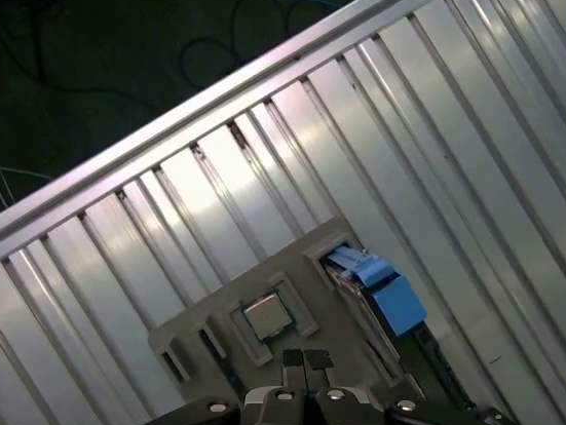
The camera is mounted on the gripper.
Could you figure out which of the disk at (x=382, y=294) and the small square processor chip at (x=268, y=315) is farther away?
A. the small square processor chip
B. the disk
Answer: A
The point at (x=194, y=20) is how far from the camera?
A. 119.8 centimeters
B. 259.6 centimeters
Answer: A
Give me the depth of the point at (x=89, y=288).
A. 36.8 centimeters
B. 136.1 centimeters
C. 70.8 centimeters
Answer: A
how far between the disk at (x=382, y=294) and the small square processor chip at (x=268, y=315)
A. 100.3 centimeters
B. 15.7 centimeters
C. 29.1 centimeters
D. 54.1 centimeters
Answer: B
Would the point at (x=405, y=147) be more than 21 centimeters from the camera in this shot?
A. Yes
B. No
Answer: A
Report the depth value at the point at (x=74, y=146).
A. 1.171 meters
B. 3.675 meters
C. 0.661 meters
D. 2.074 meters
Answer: A
